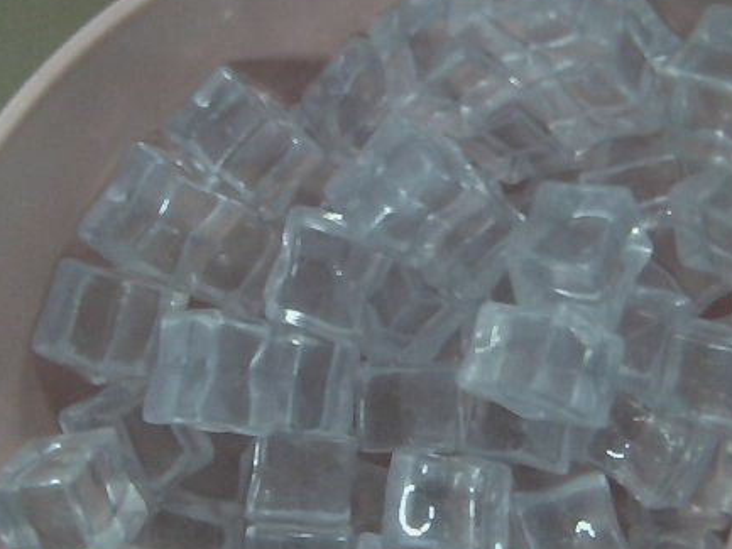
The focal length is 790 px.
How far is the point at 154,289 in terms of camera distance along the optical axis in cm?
16.2

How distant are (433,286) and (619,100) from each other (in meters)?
0.052

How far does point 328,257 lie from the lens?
0.534ft

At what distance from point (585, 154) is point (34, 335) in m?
0.117

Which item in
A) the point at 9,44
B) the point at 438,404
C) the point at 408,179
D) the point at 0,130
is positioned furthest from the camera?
the point at 9,44

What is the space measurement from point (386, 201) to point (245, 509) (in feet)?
0.247

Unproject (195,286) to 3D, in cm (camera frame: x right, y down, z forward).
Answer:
(-3.6, 0.2, 16.5)

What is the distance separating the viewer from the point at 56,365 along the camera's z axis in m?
0.168

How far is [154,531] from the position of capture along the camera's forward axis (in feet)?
0.565

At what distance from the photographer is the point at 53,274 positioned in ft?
0.526

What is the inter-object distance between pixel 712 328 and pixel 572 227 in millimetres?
34

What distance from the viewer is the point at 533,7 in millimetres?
131

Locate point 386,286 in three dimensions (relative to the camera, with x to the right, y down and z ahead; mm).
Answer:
(4, 2, 165)

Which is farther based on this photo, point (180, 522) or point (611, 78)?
point (180, 522)

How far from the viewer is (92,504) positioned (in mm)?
154

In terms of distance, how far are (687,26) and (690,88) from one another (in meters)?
0.012

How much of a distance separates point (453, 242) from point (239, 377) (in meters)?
0.053

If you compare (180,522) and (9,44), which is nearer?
(180,522)

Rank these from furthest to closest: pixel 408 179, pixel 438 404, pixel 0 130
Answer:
pixel 438 404, pixel 408 179, pixel 0 130

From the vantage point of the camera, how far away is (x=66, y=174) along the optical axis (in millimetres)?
149

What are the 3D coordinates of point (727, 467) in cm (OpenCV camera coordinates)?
(7.4, 3.9, 16.1)

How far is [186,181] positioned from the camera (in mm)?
159
